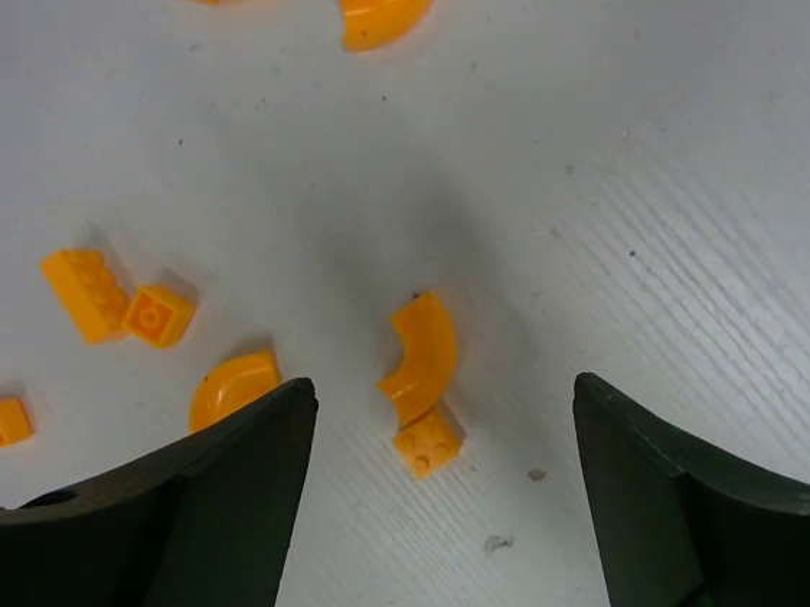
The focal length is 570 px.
Operator: With y measured upward from the image's bottom edge, which of the half-round orange plastic lego at (421, 323) or the orange curved lego at (382, 7) comes first when sorting by y ascending?
Robot: the half-round orange plastic lego
Operator: A graduated filter darkens the photo progressively toward its bottom edge. Which of the half-round orange plastic lego at (421, 323) or the orange curved lego at (382, 7) gets darkened more?
Robot: the half-round orange plastic lego
